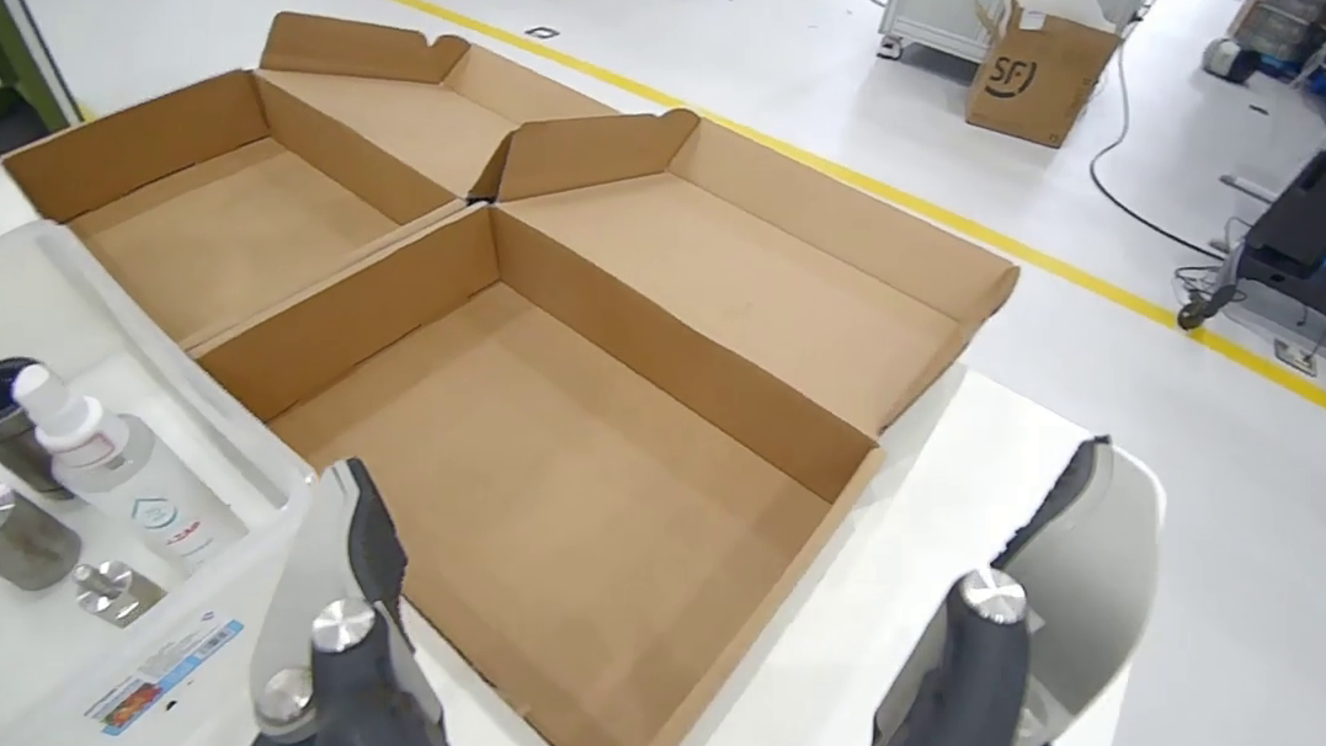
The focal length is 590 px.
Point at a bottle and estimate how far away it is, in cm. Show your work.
Pixel: (108, 457)
Edge pixels: (95, 506), (148, 427)
Size in pixels = sqrt((148 - 95)**2 + (506 - 427)**2) = 95 px
Real size ~ 4.0 cm
Distance from the camera = focal length * real size / size in pixels = 590 * 4.0 / 95 = 24.8 cm
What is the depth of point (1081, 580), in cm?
8.3
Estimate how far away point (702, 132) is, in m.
0.551
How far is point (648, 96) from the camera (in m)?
2.106
